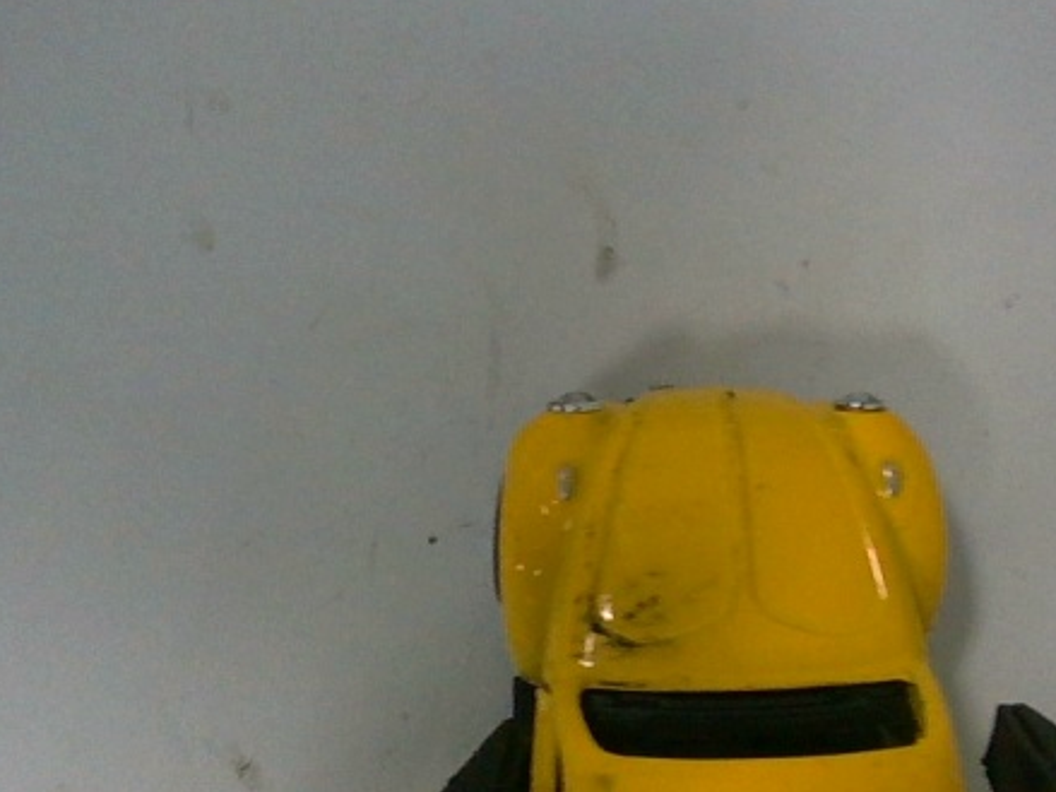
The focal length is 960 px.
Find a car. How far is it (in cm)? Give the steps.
Pixel: (739, 773)
Edge pixels: (532, 753), (954, 731)
Size in pixels = √((954 − 532)² + (753 − 731)²) = 423 px
Actual size ≈ 3.9 cm
Depth = focal length × actual size ÷ size in pixels = 960 × 3.9 ÷ 423 = 8.9 cm
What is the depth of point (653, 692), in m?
0.09
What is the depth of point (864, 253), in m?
0.13
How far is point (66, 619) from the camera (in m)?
0.11
